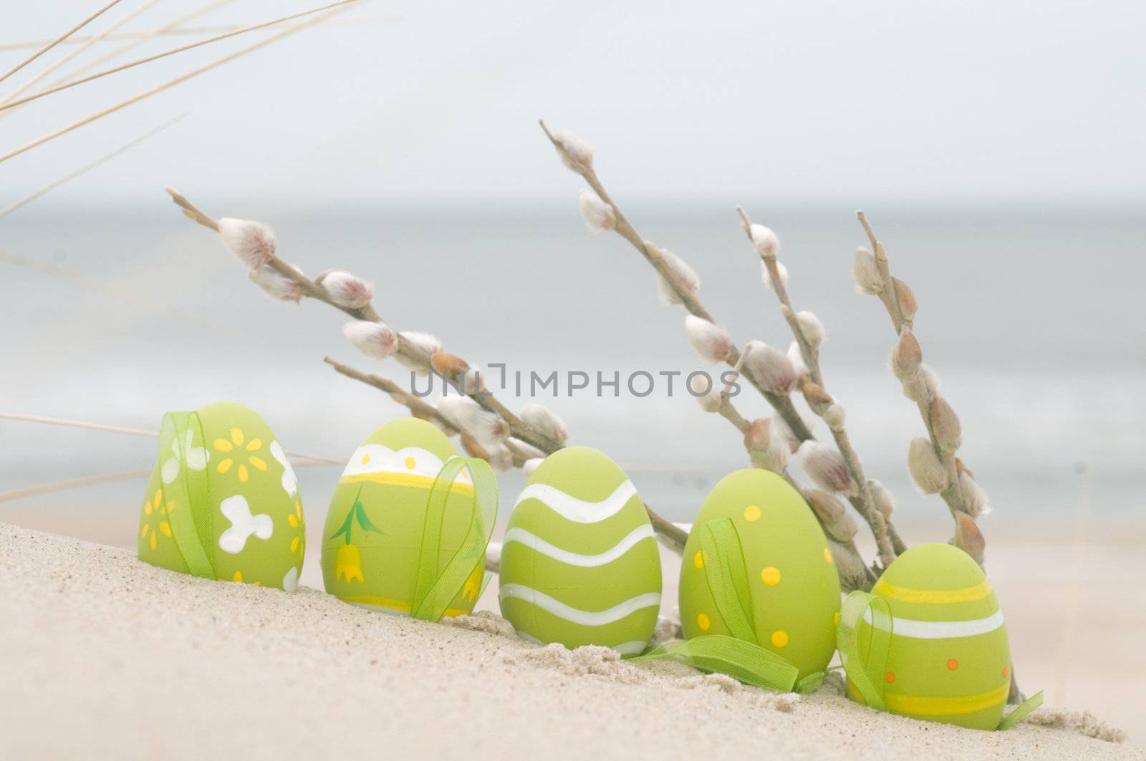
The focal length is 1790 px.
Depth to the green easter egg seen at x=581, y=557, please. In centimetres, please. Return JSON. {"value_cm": 51.5}
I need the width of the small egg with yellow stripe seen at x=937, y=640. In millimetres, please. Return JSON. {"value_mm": 47}
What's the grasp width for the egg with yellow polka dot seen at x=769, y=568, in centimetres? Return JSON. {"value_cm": 4.6}
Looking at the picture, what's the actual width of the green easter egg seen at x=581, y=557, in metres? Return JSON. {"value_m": 0.045}
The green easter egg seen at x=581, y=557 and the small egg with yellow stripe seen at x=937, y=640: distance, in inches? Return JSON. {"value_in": 4.1}
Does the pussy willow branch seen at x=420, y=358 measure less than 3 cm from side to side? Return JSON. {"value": true}
